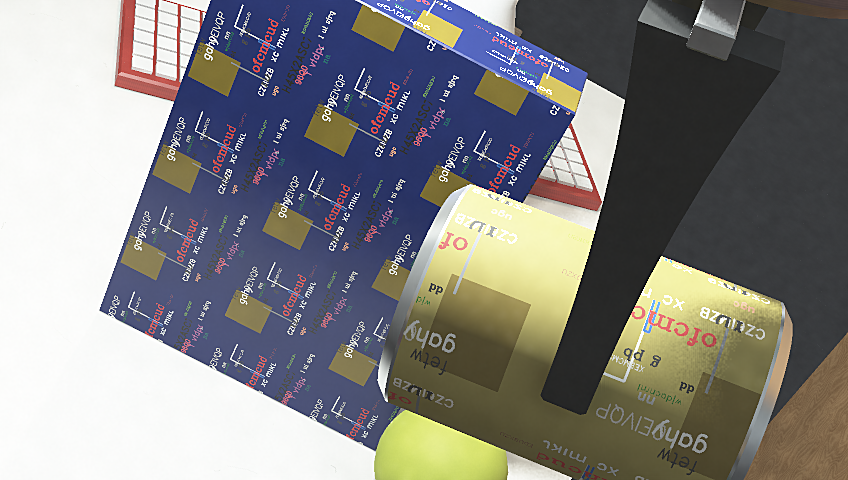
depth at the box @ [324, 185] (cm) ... 69.1
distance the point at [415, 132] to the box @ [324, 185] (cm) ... 6.5
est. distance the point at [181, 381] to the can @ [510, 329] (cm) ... 44.8
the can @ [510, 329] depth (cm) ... 35.6
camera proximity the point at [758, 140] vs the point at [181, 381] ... point at [181, 381]
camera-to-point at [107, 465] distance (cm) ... 69.5
